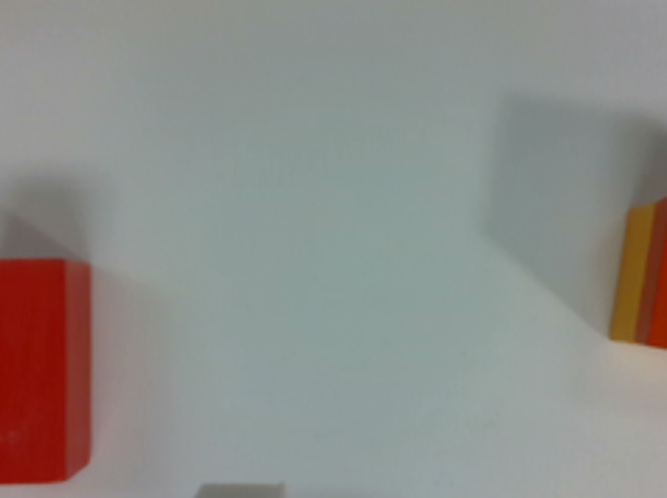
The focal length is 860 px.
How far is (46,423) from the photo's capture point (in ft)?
0.75

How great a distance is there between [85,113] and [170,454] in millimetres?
104

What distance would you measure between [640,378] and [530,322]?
0.118 feet

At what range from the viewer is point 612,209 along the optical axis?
0.26 m

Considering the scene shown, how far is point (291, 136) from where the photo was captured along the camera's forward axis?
0.847 ft

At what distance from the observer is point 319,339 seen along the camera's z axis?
0.26 meters

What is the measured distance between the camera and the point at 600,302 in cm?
25.6

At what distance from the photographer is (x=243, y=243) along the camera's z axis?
257mm

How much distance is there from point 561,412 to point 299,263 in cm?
8.9

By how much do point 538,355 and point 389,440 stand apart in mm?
51

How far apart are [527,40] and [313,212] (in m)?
0.08

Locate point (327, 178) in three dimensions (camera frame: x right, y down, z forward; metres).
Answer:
(-0.002, -0.021, 0.257)

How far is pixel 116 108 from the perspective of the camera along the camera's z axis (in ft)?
0.85

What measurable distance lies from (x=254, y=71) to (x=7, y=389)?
0.374 ft

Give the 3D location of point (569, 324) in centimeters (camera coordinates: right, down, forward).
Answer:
(7.0, 2.3, 25.6)

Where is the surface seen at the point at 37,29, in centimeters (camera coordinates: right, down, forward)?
(-8.7, -6.5, 25.9)

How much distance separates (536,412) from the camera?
254mm

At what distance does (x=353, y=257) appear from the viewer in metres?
0.26
